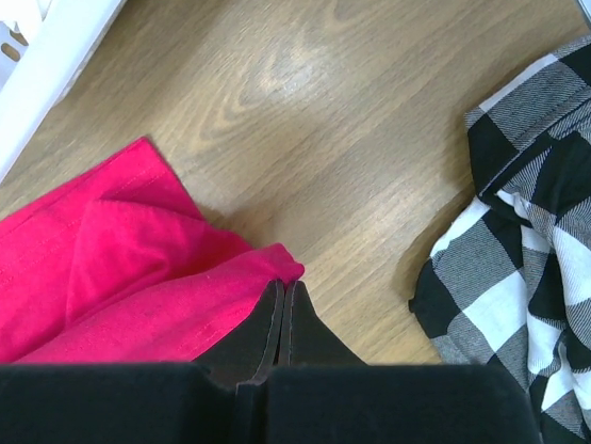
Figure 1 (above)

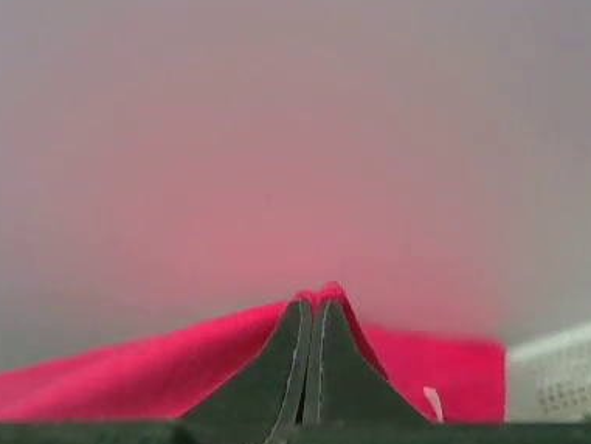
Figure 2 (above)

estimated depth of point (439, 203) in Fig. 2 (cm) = 58
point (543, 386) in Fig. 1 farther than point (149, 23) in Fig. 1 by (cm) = 3
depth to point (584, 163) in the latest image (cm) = 52
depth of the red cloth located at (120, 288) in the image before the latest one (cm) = 24
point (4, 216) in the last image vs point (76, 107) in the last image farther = point (4, 216) in the last image
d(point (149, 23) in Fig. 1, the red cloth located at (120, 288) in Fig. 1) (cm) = 15
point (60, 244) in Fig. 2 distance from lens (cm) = 72
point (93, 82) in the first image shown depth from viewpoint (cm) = 23
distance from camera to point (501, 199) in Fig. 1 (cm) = 22
